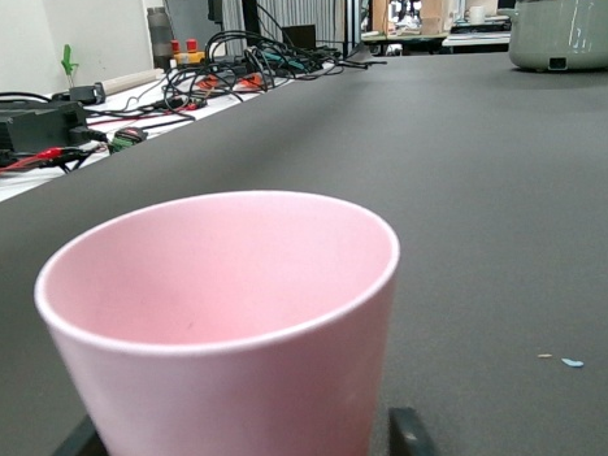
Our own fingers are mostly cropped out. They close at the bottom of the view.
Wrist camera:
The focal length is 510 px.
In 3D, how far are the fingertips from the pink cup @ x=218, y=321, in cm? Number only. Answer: 4.7
